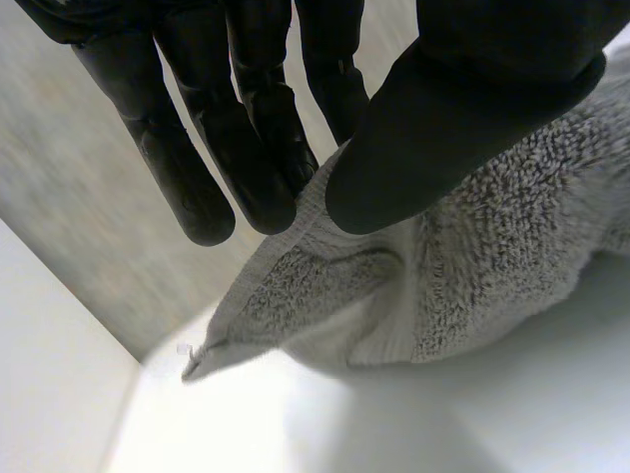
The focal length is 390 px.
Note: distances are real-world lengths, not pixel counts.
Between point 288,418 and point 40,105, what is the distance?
579 mm

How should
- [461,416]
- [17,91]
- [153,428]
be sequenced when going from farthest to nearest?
[17,91] → [153,428] → [461,416]

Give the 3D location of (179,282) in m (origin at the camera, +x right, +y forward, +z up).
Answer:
(-0.232, 0.669, -0.079)

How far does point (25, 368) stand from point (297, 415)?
0.356 m

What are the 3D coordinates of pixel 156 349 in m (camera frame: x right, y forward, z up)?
(-0.273, 0.670, -0.194)

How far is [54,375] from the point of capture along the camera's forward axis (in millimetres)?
476

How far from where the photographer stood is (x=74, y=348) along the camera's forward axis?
541mm

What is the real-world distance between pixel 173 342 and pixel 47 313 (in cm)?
18.6

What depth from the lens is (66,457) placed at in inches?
16.33

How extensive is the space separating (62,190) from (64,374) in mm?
278

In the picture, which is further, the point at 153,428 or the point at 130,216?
the point at 130,216

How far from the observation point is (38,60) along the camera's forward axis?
0.565 m

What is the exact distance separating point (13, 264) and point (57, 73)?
284 mm

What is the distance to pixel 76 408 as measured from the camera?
471mm

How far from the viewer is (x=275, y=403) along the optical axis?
1.058ft

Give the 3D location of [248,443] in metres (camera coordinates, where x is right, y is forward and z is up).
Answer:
(-0.052, 0.299, -0.159)

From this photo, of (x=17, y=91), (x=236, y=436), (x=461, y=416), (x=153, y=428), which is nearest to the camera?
(x=461, y=416)

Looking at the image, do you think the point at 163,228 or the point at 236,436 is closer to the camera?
the point at 236,436

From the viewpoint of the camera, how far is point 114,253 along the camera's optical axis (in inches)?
25.00

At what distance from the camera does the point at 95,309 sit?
641 millimetres

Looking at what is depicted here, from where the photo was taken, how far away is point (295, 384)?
0.328 meters

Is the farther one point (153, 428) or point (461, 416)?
point (153, 428)

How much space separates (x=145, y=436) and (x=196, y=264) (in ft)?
0.997
